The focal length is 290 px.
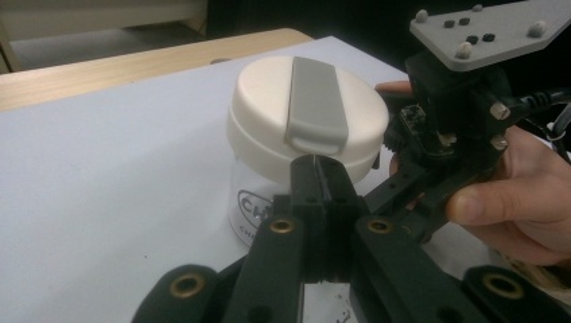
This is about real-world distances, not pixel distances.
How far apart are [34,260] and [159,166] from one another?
10.0 centimetres

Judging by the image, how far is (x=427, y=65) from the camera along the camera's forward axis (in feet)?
0.457

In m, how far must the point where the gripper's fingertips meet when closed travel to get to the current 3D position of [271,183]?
0.030

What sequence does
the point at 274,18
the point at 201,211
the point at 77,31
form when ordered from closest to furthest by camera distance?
the point at 201,211 → the point at 274,18 → the point at 77,31

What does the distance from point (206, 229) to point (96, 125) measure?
148mm

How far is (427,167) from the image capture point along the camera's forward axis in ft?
0.478

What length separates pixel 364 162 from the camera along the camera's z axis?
0.123 metres

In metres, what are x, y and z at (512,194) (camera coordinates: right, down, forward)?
(0.104, 0.015, 0.133)

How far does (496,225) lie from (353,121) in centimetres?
11.9

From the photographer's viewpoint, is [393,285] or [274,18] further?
[274,18]

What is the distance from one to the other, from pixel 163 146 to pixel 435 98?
220 mm

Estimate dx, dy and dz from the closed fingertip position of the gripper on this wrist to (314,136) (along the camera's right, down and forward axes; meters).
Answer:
(0.000, -0.016, -0.011)

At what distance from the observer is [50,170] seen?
8.54 inches

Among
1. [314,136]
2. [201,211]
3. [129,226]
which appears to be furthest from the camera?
[201,211]

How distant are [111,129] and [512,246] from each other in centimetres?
31.2

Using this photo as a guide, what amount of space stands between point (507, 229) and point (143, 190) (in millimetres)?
242

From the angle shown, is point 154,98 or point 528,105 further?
point 154,98

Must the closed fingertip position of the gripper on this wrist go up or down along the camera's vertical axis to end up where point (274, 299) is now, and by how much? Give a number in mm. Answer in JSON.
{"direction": "down", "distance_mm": 17}

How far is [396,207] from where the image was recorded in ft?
0.457

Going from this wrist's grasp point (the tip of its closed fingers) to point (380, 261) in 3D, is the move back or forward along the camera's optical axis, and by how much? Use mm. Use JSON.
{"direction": "back", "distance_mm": 53}

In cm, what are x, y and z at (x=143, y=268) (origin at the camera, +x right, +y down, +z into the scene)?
(-8.9, 6.6, 18.1)

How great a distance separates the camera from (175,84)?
13.24 inches

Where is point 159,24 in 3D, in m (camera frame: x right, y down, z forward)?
(-0.875, -0.951, 2.016)

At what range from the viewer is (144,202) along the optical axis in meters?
0.215

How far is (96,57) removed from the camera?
1.577 metres

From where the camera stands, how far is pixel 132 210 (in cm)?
20.8

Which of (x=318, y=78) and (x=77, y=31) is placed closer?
(x=318, y=78)
